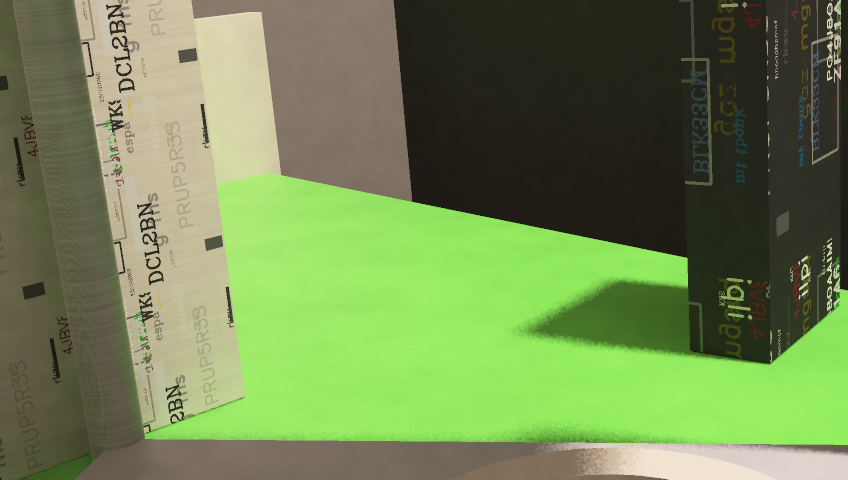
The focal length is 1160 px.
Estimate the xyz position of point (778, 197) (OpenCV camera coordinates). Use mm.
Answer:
(153, -18, 499)

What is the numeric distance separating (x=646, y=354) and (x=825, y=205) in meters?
0.112

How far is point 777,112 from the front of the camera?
0.490 m

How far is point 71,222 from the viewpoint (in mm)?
428

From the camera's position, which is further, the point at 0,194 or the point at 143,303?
the point at 143,303

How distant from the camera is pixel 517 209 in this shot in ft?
3.474

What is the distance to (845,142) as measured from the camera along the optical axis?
775 mm

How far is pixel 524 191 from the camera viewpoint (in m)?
1.046

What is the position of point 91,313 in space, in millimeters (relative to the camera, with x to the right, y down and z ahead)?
(-126, 28, 438)

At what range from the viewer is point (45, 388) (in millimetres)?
464

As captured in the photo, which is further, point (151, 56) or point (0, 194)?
point (151, 56)

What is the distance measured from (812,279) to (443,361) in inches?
6.98

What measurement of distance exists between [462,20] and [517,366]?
1.925 feet

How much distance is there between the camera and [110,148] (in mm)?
467

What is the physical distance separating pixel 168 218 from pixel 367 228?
0.337m

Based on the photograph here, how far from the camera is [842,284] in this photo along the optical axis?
802 millimetres

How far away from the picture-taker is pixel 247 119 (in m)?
1.035

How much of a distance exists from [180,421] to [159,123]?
131 mm

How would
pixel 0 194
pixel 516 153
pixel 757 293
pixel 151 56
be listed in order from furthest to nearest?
pixel 516 153 → pixel 757 293 → pixel 151 56 → pixel 0 194

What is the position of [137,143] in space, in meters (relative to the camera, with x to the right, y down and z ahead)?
(-0.118, -0.040, 0.475)

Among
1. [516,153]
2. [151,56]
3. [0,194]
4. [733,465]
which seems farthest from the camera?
[516,153]

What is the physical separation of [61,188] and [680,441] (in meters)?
0.252
